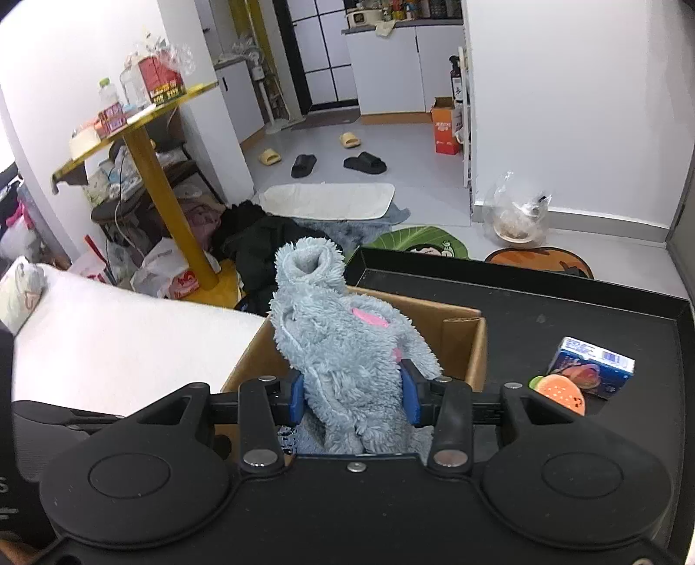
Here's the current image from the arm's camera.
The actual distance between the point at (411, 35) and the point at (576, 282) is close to 201 cm.
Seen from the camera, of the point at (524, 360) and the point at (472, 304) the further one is the point at (472, 304).
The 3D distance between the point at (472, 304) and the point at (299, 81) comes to 283 cm.
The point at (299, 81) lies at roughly 240 cm from the camera.
